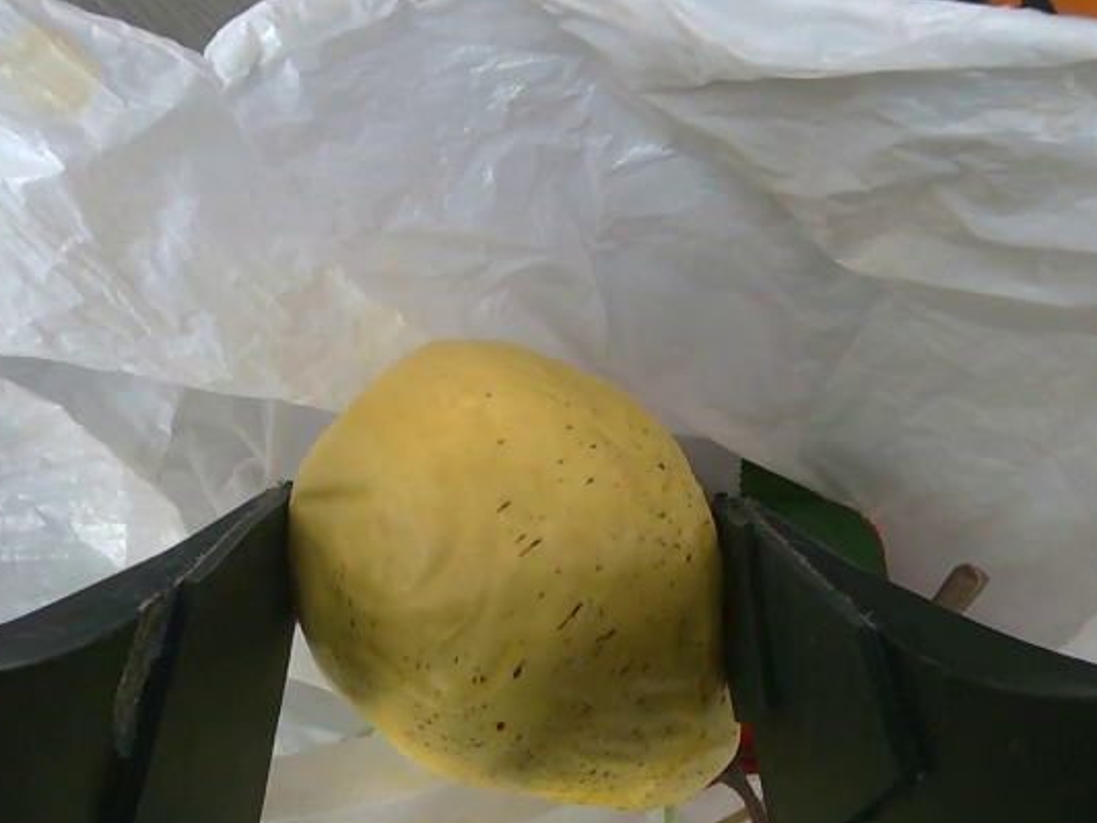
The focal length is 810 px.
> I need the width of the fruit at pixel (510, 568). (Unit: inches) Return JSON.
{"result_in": 2.6}
